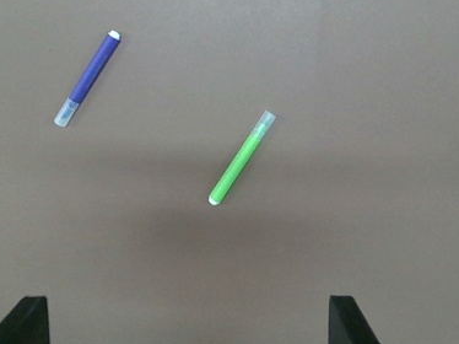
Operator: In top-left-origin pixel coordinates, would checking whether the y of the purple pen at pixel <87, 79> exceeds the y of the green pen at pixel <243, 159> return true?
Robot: no
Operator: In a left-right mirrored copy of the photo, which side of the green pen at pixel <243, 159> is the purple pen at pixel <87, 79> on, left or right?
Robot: right
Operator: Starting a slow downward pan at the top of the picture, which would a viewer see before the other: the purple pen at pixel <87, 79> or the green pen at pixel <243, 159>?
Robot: the purple pen
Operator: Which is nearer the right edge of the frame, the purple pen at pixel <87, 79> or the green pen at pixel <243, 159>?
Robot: the green pen
